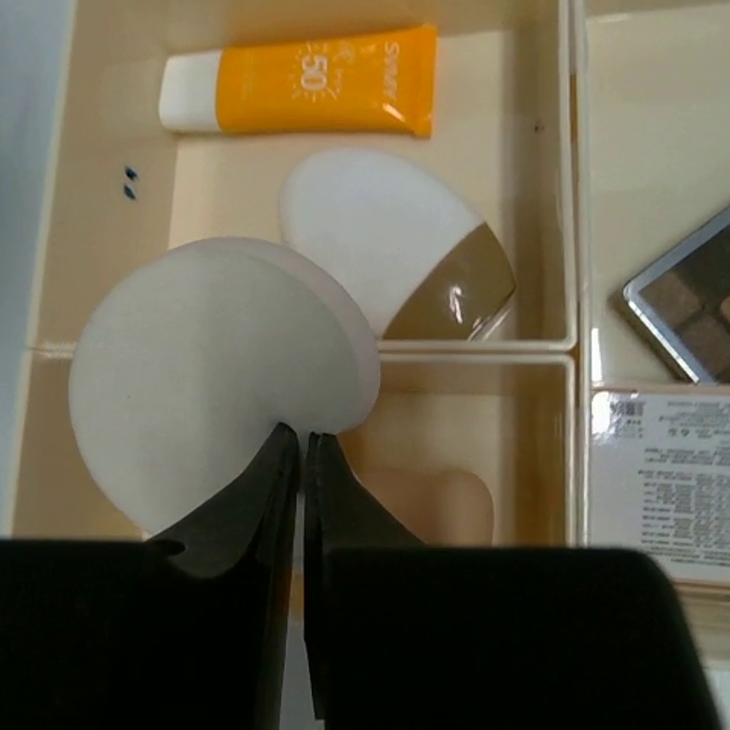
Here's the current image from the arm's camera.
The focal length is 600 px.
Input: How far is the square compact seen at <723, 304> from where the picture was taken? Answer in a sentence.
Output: I'd say 19.8cm.
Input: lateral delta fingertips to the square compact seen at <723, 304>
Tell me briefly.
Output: Estimate: 13.8cm right.
